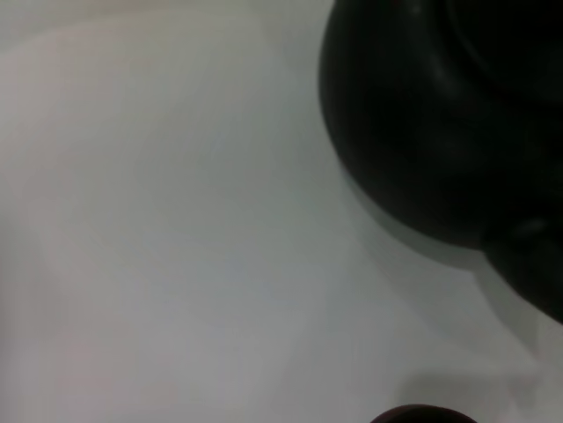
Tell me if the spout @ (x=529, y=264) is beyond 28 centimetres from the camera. no
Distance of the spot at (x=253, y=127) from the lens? 24.0 centimetres
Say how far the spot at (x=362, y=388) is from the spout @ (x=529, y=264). 8.7 centimetres
